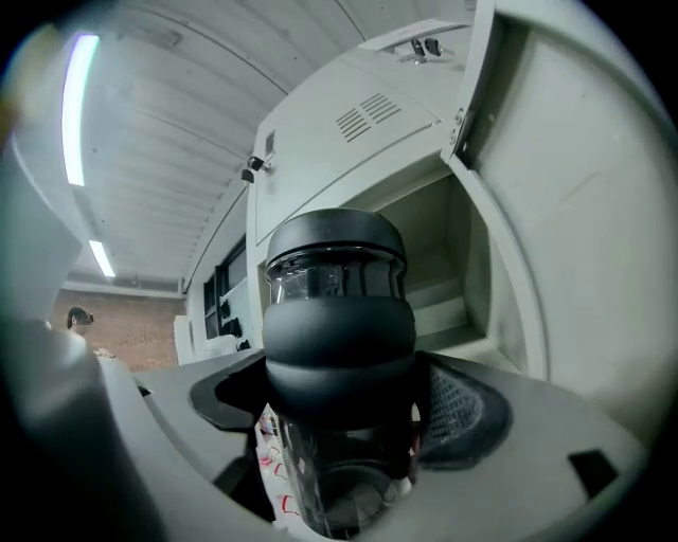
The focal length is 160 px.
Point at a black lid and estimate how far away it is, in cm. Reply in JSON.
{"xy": [325, 227], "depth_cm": 8.4}
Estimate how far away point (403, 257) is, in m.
0.10
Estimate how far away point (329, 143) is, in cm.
16.7
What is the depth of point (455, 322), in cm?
40.0
